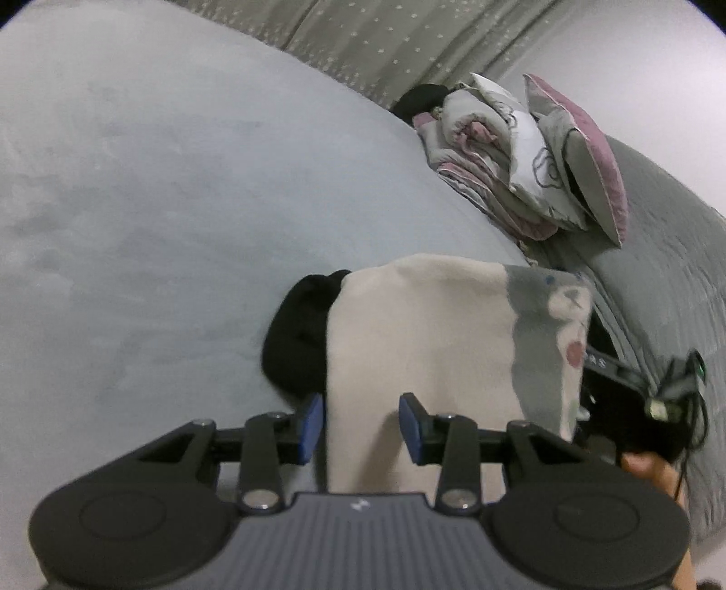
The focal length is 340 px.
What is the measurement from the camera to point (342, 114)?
28.34 inches

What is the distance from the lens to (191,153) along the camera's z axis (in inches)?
10.69

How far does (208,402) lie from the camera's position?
156mm

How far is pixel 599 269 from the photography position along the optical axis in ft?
2.66

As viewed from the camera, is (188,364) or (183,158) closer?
(188,364)

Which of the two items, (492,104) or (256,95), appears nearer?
(256,95)

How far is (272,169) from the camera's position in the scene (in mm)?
341

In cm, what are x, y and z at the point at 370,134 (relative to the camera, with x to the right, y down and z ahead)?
(2.4, -44.3, 73.2)

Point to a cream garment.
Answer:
[408, 326]

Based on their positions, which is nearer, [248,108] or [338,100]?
[248,108]

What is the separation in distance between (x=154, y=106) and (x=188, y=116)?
4.6cm

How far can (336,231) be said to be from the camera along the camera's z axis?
338 mm

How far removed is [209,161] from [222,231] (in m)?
0.10

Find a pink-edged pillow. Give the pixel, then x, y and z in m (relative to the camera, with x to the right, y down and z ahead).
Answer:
(585, 154), at (0.559, -0.407, 0.631)

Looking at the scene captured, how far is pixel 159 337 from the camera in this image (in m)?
0.16

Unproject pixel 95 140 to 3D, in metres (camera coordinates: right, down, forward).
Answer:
(-0.234, -0.158, 0.199)

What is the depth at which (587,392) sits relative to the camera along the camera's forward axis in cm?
19.1

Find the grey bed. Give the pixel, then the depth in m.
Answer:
(136, 204), 0.196 m

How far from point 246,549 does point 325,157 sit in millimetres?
497

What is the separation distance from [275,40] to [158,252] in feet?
7.32

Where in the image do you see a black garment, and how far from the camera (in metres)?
(294, 345), 0.193 metres
